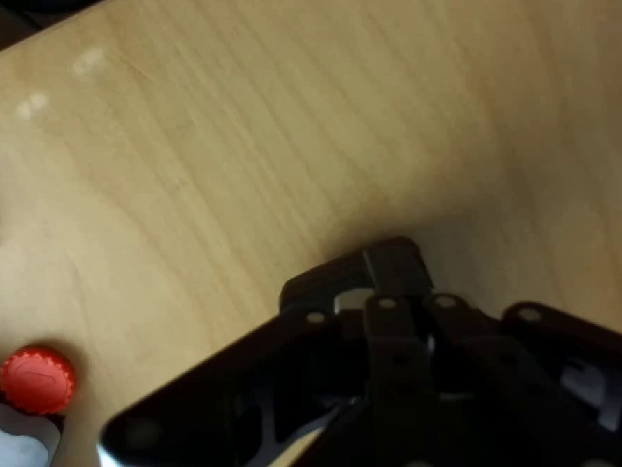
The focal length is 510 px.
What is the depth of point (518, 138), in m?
0.184
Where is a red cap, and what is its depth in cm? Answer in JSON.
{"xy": [38, 382], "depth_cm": 21.9}
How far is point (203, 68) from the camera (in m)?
0.180
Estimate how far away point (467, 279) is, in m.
0.202
